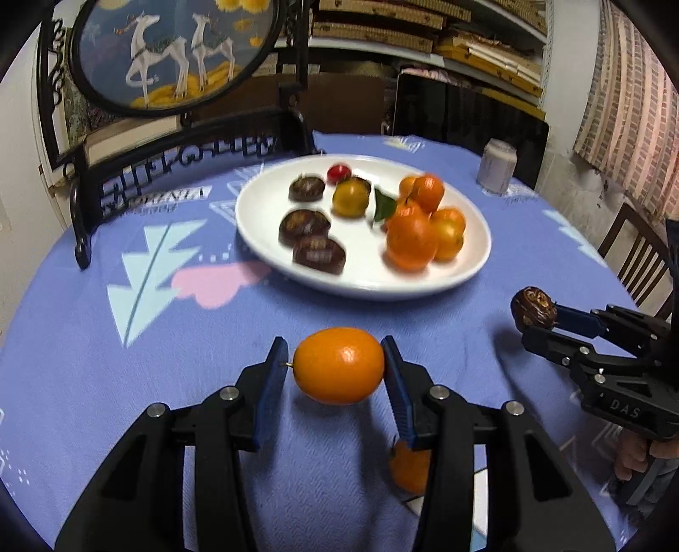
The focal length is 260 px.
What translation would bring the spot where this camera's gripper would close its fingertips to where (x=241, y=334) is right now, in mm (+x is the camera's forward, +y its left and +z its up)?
(39, 66, -5)

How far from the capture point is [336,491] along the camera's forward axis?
0.104m

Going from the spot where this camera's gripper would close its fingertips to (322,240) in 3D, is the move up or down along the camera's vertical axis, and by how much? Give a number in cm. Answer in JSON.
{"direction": "up", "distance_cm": 6.3}

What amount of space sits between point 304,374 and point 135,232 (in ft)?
0.943

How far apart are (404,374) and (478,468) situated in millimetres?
102

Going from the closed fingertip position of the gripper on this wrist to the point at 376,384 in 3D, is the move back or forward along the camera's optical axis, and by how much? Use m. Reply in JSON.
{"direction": "back", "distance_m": 0.027}

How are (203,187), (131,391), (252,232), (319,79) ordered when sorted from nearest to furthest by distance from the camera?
(131,391), (252,232), (203,187), (319,79)

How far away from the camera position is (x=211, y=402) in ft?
0.228

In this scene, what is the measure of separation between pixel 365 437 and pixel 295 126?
1.382ft

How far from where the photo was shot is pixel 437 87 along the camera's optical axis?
2.650ft

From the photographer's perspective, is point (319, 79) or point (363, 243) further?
point (319, 79)

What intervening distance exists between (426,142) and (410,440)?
647 millimetres

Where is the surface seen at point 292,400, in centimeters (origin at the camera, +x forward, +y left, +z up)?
(14.1, 2.6, -7.3)

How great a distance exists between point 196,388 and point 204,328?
0.047 m

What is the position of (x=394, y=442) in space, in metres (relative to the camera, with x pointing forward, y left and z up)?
(0.124, -0.033, -0.094)

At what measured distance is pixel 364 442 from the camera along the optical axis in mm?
126

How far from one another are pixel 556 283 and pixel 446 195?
180mm

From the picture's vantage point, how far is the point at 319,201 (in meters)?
0.290

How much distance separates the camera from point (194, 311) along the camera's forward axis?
0.588ft

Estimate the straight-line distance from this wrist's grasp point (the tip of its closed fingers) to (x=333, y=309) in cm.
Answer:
6.3

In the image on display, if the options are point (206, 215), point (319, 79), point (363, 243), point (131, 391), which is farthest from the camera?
point (319, 79)

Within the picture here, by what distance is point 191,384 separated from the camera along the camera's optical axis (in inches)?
5.48

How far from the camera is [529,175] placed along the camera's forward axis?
1.107m

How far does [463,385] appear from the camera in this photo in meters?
0.152

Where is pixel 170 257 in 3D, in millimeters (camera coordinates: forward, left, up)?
(219, 162, 19)

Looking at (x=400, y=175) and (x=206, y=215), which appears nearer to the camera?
(x=206, y=215)

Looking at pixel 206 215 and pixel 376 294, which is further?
pixel 206 215
